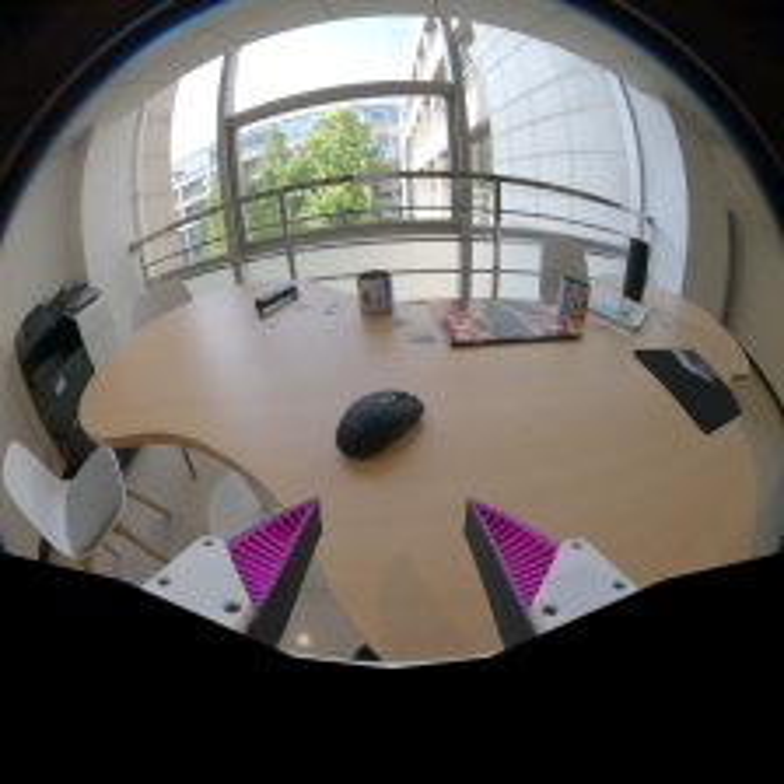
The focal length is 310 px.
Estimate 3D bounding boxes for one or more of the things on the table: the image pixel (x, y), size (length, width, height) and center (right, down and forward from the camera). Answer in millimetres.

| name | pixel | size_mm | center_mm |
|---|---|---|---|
| black computer mouse | [369, 425] | [99, 49, 36] | [-14, 35, 333] |

